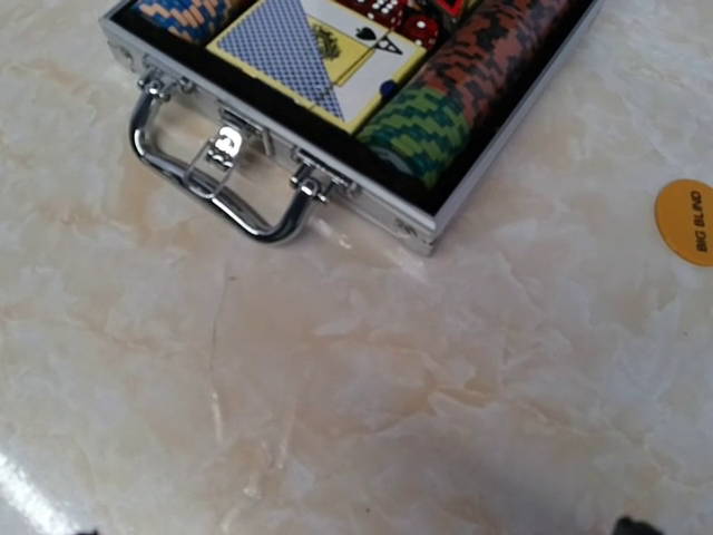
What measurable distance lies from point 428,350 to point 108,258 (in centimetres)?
15.1

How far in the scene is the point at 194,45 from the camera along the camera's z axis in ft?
0.858

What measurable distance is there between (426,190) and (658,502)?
6.63 inches

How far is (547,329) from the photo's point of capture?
245 millimetres

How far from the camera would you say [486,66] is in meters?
0.244

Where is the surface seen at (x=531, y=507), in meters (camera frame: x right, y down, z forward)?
(0.074, 0.098, 0.217)

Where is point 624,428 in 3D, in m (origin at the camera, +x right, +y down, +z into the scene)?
(0.119, 0.070, 0.229)

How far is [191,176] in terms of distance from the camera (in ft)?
0.835

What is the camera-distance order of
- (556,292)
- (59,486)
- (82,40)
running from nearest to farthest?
(59,486)
(556,292)
(82,40)

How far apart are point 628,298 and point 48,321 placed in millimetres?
269

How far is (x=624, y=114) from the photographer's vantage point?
0.291m

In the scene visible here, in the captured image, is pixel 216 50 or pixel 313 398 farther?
pixel 216 50

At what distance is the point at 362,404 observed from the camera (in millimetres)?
231

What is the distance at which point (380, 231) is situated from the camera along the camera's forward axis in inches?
10.24

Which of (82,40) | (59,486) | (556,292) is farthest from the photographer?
(82,40)

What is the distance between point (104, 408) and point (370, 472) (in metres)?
0.115

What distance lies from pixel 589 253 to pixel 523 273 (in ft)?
0.120

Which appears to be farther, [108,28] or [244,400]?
[108,28]

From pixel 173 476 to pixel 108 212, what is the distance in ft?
0.418

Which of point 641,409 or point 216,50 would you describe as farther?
point 216,50

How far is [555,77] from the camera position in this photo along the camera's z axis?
0.298 meters

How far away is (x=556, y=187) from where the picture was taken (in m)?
0.271

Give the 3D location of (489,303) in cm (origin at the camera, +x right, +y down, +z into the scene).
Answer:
(6.2, 1.6, 24.9)
